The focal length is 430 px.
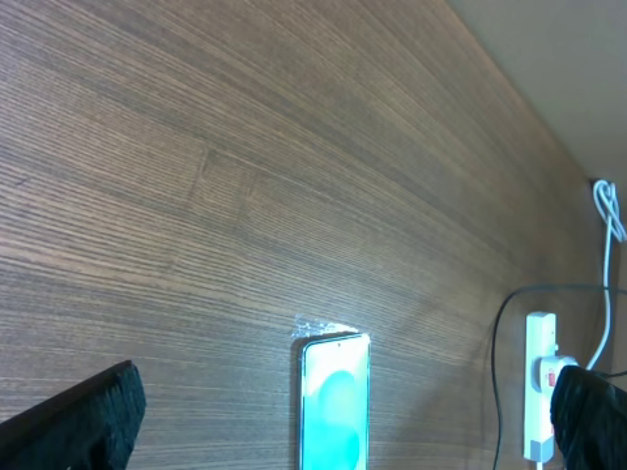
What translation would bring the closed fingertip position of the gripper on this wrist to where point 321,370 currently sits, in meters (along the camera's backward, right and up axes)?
(-0.236, -0.001, -0.072)

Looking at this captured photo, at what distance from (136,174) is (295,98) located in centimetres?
13.5

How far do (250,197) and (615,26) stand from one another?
442 mm

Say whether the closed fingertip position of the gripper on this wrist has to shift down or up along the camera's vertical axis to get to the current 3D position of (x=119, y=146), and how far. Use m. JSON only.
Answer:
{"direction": "up", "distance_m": 0.084}

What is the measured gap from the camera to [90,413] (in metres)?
0.080

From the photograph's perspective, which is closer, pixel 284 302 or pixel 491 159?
pixel 284 302

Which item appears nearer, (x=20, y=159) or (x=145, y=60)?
(x=20, y=159)

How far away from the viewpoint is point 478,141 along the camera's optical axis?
1.650 feet

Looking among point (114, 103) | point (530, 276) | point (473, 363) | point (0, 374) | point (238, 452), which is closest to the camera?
point (0, 374)

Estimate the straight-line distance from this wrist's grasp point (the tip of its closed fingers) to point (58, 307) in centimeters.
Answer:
19.6

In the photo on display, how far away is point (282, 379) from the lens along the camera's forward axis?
0.317 meters

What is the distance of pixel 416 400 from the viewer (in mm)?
414

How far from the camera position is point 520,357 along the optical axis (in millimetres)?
562

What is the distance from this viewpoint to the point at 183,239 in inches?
10.78

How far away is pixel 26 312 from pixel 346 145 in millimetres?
249

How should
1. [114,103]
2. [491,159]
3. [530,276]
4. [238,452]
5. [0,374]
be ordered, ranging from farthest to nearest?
[530,276], [491,159], [238,452], [114,103], [0,374]

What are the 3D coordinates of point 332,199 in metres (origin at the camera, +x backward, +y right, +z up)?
(-0.352, 0.016, 0.030)

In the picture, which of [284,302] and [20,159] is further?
[284,302]

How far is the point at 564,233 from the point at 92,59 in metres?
0.699

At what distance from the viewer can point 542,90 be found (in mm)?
564

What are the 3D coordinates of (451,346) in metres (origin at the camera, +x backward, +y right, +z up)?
(-0.455, 0.153, -0.124)

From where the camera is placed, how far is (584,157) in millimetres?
697

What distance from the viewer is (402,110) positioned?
0.411 metres

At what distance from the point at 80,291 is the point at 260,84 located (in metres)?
0.180

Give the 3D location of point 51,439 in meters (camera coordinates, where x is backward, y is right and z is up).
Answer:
(-0.071, -0.041, -0.032)

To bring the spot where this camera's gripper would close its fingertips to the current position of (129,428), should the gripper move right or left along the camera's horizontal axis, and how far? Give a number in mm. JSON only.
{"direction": "left", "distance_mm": 47}

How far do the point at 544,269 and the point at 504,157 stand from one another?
19.8 centimetres
